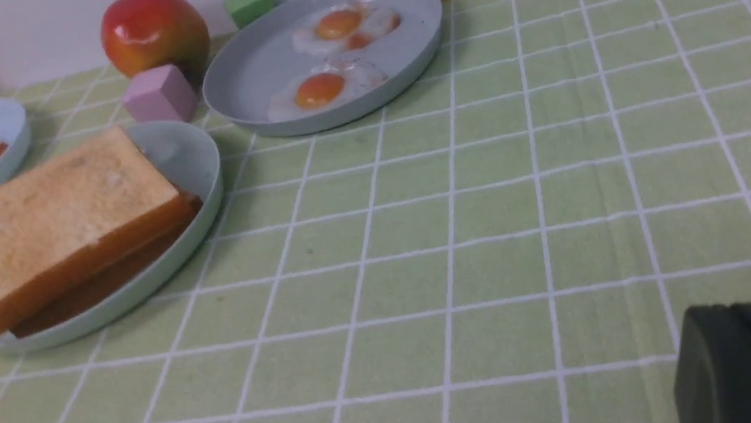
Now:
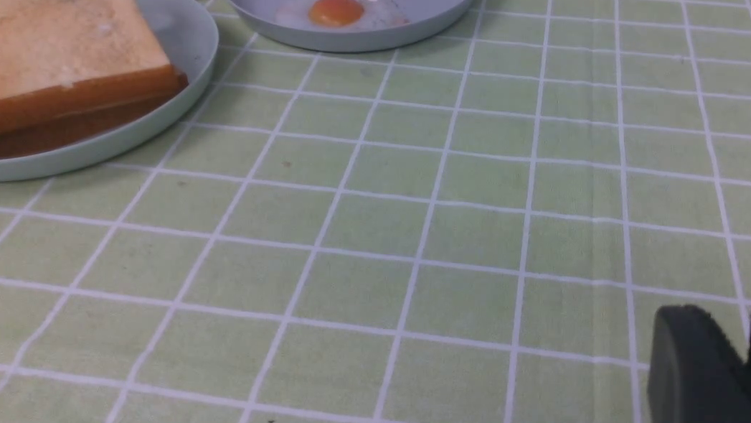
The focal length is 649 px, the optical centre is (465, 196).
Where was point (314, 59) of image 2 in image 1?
[311, 142]
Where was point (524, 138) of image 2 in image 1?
[522, 156]
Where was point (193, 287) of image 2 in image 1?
[250, 395]
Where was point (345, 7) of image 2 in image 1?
[326, 83]
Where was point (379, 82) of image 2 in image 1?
[374, 144]
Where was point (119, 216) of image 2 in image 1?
[172, 346]
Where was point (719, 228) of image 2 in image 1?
[735, 188]
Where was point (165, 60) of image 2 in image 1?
[174, 191]
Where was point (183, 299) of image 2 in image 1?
[244, 408]
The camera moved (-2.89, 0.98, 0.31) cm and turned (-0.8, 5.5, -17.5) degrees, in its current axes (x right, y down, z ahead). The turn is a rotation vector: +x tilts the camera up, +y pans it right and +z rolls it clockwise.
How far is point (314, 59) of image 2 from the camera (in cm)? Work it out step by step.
Same point in image 1: (311, 142)
Lens distortion: small
With the camera's turn undone = (311, 142) rotated by (0.8, -5.5, 17.5) degrees = (270, 77)
Shift in x = 270 − 314 = -44 px
Pixels from centre = 270 − 465 = -195 px
Depth = (focal length × move right − pixels from centre × move ahead) ÷ shift = (649 × (-2.89) − (-195) × 0.31) ÷ (-44) = (-1875.61 − (-60.45)) ÷ (-44) = -1815.16 ÷ (-44) = 41.3 cm
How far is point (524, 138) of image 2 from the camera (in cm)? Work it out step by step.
Same point in image 1: (522, 156)
Lens distortion: small
With the camera's turn undone = (522, 156) rotated by (0.8, -5.5, 17.5) degrees = (471, 157)
Shift in x = 471 − 524 = -53 px
Pixels from centre = 471 − 465 = 6 px
Depth = (focal length × move right − pixels from centre × move ahead) ÷ shift = (649 × (-2.89) − 6 × 0.31) ÷ (-53) = (-1875.61 − 1.86) ÷ (-53) = -1877.47 ÷ (-53) = 35.4 cm
